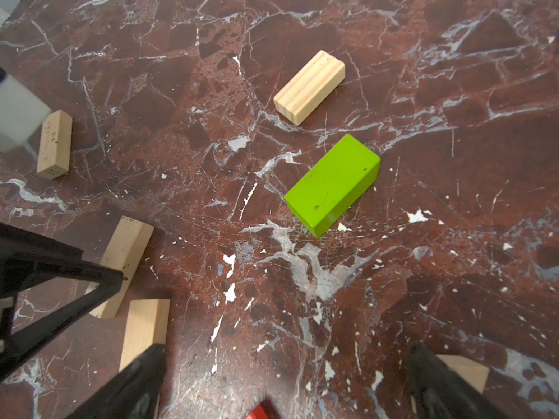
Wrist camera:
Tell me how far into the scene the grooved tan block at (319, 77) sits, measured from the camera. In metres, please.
0.206 m
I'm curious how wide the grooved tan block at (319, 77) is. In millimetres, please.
32 mm
